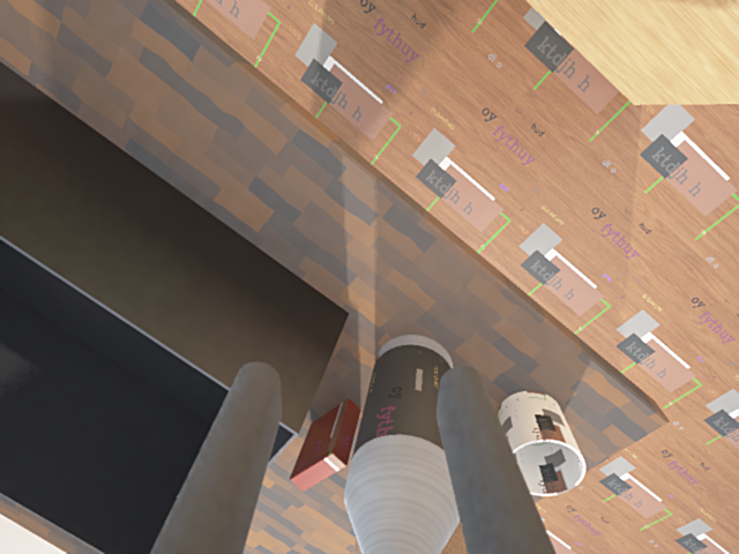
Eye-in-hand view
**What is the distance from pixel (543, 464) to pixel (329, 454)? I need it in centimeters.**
17.1 centimeters

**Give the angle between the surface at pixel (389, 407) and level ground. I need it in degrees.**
90 deg

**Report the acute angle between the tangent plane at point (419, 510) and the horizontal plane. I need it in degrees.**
61 deg

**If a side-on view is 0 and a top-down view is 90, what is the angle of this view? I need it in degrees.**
65 deg

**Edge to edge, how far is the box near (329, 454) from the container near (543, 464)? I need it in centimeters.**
11.8 centimeters

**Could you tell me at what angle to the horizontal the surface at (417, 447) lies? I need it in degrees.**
90 deg

